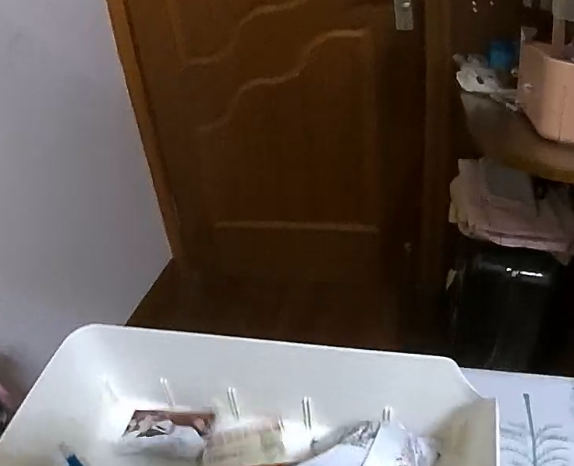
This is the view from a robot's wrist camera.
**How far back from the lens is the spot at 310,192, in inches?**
Approx. 56.8 inches.

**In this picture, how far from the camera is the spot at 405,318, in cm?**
Approx. 137.4 centimetres.

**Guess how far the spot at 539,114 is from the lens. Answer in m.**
Approx. 0.731 metres.

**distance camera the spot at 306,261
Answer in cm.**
Approx. 156.5 centimetres.

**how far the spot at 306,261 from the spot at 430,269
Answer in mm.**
Approx. 403 millimetres.

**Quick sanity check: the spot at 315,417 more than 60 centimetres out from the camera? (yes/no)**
No.

